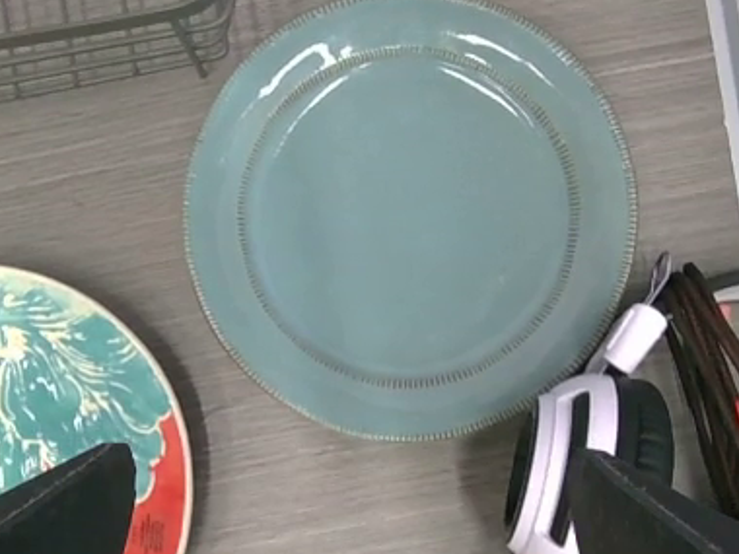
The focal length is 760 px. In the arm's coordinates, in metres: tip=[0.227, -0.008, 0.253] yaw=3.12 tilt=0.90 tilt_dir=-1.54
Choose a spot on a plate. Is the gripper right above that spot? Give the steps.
Plate: at (411, 195)
Where the gripper would land: (380, 411)
Offset right in the picture ≈ 0.015 m
Offset up in the picture ≈ 0.109 m
Picture right, in the arm's axes = (cos(yaw), sin(yaw)) = (cos(3.12), sin(3.12)) = (-1.000, 0.022)
Picture up, in the arm's axes = (-sin(yaw), cos(yaw)) = (-0.022, -1.000)
Move = offset right × picture right + offset up × picture up = 0.015 × (-1.000, 0.022) + 0.109 × (-0.022, -1.000) = (-0.017, -0.109) m
New position = tip + move = (0.227, -0.008) + (-0.017, -0.109) = (0.210, -0.117) m
Length of the move = √((-0.017)² + (-0.109)²) = 0.110 m
Lined up (within 0.02 m)? 0.110 ≥ 0.02, so no
